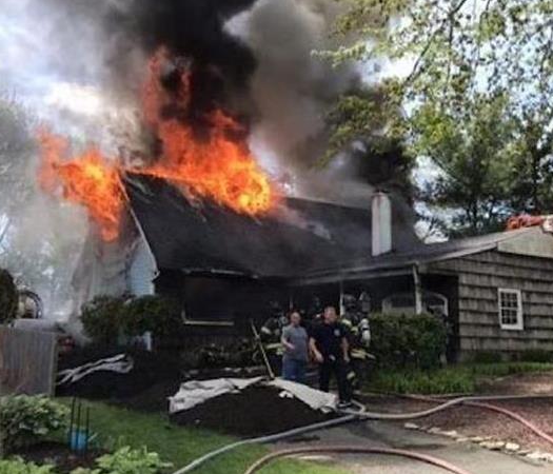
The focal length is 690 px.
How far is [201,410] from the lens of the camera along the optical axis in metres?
9.75

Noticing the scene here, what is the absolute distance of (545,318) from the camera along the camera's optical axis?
1961 cm

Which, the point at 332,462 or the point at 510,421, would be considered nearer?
the point at 332,462

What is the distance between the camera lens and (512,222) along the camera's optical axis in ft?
79.6

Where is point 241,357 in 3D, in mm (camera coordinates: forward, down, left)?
(15485, 2716, 783)

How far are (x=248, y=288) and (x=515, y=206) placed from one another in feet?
61.0

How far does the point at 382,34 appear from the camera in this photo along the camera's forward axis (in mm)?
14399

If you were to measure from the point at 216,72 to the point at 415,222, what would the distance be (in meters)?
15.4

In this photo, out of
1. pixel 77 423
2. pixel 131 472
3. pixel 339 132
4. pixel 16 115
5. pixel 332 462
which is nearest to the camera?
pixel 131 472

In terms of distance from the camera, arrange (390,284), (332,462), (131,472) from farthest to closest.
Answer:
(390,284) > (332,462) > (131,472)

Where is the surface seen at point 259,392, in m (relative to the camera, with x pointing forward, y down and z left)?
(10.21, 2.31, 0.25)

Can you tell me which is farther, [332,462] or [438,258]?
[438,258]

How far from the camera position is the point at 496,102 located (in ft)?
47.6

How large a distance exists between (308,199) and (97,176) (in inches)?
339

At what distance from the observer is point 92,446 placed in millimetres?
7651

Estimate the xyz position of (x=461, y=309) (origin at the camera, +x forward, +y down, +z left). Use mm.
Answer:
(17479, 1835, -4717)

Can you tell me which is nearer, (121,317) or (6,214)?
(121,317)

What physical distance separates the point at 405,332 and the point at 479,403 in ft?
12.0

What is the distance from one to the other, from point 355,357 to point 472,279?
6.46m

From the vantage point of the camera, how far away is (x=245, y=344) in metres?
15.7

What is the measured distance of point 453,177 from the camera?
112 feet

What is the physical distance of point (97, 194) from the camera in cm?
1990

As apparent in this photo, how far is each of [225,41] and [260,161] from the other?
4.20 meters
